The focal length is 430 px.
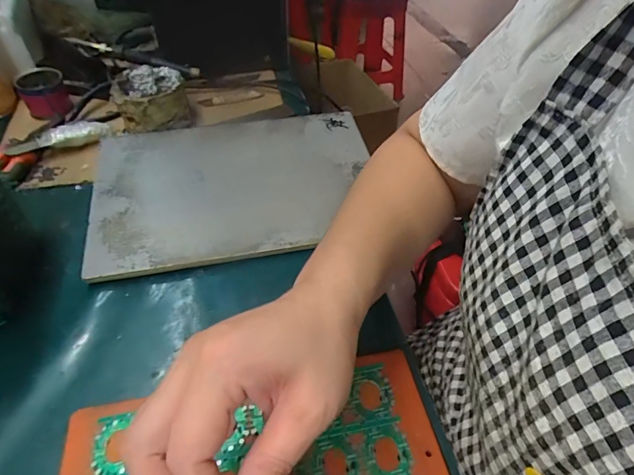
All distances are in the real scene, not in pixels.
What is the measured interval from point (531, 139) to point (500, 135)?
0.132ft

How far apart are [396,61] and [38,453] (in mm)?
2178

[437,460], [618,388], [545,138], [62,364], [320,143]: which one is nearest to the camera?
[618,388]

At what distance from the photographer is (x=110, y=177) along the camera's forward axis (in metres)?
0.456

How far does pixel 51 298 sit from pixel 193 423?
27.4 centimetres

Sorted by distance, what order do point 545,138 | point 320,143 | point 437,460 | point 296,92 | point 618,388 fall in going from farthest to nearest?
1. point 296,92
2. point 320,143
3. point 437,460
4. point 545,138
5. point 618,388

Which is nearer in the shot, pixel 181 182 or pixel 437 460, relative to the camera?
pixel 437 460

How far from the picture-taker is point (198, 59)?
767mm

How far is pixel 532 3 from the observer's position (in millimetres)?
253

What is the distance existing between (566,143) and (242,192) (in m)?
0.323

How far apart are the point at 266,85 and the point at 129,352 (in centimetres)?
43.4

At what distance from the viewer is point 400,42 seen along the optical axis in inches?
84.09

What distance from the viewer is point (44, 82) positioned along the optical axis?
21.81 inches

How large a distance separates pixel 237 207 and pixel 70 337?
0.187 metres

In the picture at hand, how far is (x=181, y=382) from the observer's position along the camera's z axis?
0.598 feet

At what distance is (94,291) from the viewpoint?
0.387 m

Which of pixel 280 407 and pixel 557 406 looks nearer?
pixel 557 406

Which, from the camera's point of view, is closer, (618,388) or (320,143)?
(618,388)

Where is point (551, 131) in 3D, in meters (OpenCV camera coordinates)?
(0.113, -0.051, 0.204)

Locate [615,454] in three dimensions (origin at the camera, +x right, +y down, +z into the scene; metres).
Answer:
(0.095, 0.069, 0.136)

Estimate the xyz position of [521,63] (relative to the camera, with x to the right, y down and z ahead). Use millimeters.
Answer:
(114, -97, 237)

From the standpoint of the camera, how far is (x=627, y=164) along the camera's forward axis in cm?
16.9

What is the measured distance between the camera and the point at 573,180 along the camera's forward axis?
191 mm
